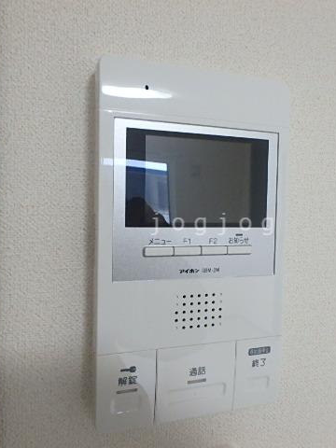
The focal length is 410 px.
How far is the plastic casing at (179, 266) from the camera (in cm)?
27.8
